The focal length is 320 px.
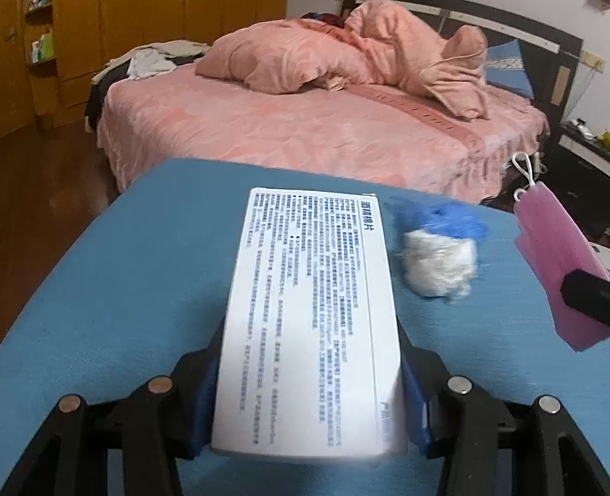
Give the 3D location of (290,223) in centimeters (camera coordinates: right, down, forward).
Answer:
(-0.5, -0.9, 12.1)

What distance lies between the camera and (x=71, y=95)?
1923 mm

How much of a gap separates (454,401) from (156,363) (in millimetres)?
188

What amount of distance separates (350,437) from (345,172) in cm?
48.2

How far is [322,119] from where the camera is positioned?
69.3cm

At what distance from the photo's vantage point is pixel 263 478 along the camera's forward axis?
14.3 centimetres

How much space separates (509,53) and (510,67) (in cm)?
12.0

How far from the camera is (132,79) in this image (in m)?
1.04

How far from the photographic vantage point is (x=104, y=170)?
1.53 metres

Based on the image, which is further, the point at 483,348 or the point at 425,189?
the point at 425,189

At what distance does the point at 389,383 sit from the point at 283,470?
110mm

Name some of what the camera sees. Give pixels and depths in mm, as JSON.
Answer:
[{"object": "blue cloth-covered table", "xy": [71, 321], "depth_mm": 204}]

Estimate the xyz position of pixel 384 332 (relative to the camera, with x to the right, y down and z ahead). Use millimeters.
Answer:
(25, 26, 96)

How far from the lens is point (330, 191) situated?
0.37m

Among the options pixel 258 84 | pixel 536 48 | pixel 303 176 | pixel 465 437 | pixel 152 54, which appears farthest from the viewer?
pixel 536 48

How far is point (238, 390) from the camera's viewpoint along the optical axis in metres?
0.08

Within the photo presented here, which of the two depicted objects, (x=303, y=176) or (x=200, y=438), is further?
(x=303, y=176)

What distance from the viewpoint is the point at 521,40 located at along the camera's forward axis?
1343 mm
